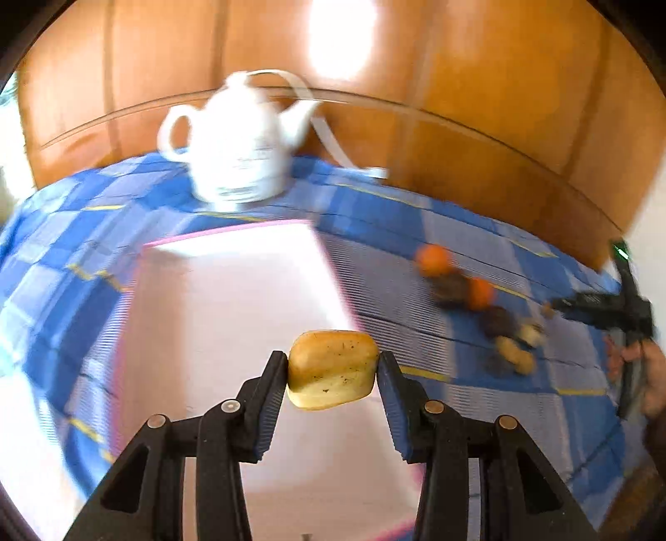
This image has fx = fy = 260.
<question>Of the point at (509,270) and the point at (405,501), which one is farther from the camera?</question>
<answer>The point at (509,270) is more distant.</answer>
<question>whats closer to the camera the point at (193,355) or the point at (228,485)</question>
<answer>It's the point at (228,485).</answer>
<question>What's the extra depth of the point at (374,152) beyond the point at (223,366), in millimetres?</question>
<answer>About 250 mm.</answer>
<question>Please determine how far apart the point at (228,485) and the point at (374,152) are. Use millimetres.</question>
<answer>It's about 508 mm.</answer>
